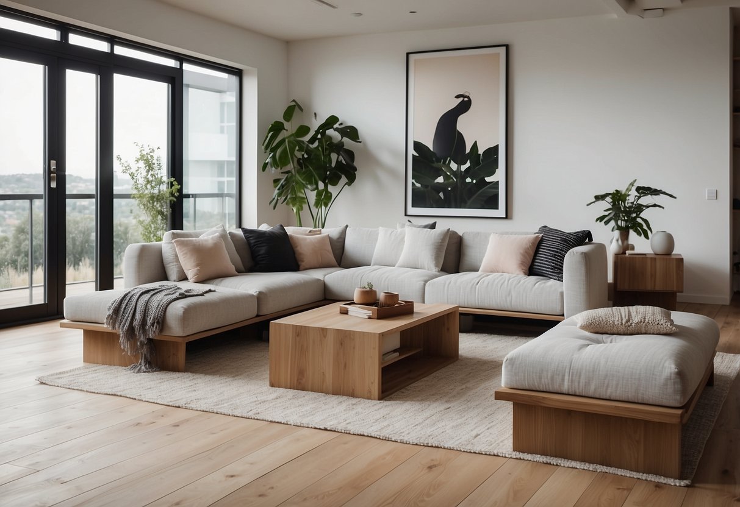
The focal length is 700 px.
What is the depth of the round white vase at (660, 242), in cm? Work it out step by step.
Edge pixels: (650, 242), (674, 242)
Actual size ≈ 19.7 cm
Apparent size = 674 - 650 = 24 px
Distance from the camera = focal length * actual size / apparent size = 700 * 19.7 / 24 = 574.6 cm
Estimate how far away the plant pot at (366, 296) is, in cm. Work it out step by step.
Edge pixels: (353, 296), (377, 296)
Actual size ≈ 14.0 cm
Apparent size = 377 - 353 = 24 px
Distance from the camera = focal length * actual size / apparent size = 700 * 14.0 / 24 = 408.3 cm
